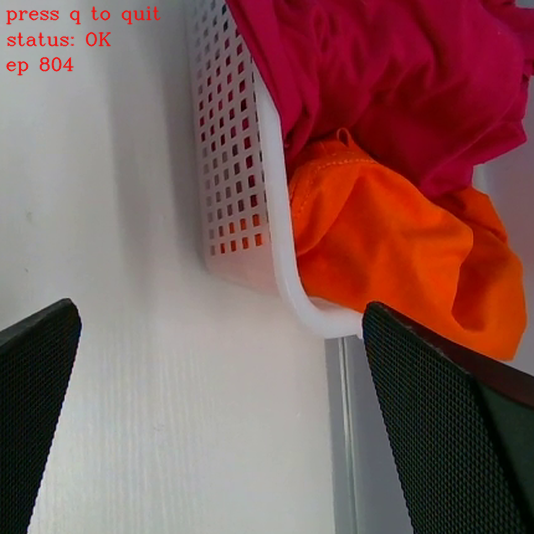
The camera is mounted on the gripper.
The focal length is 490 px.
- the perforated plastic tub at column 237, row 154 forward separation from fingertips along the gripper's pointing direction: 0.135 m
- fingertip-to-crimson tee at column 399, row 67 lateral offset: right by 0.092 m
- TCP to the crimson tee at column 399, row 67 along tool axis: 0.154 m
